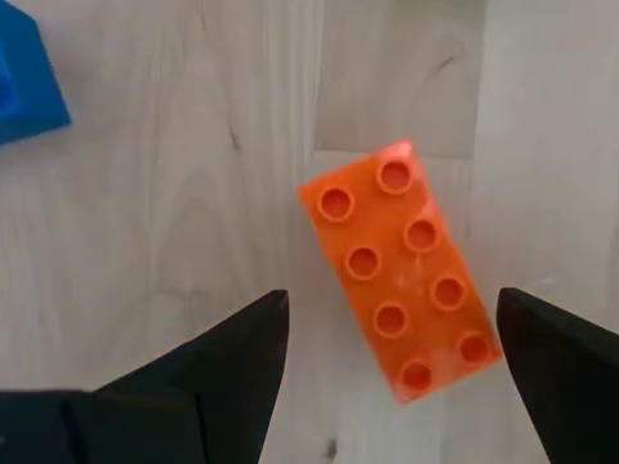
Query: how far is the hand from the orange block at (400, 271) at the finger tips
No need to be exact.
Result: Approximately 1 cm.
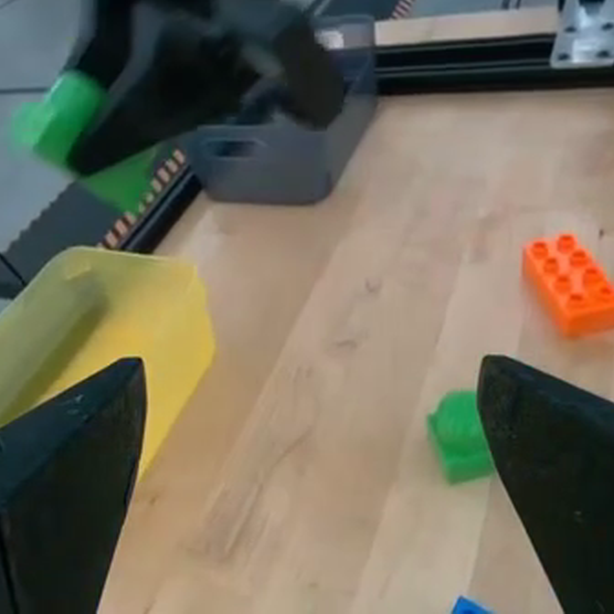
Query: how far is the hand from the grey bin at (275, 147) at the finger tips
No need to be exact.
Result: Approximately 38 cm.
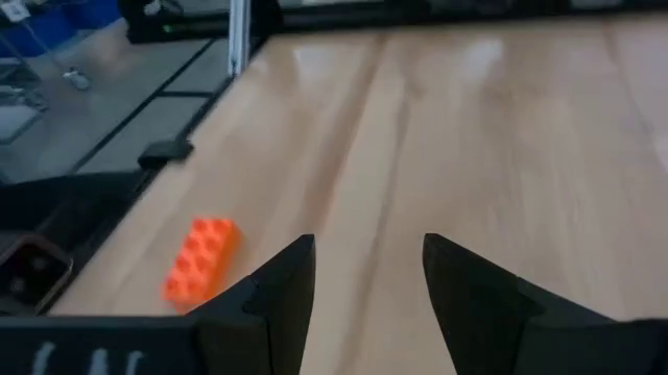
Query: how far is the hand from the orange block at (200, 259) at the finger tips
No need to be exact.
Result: Approximately 16 cm.
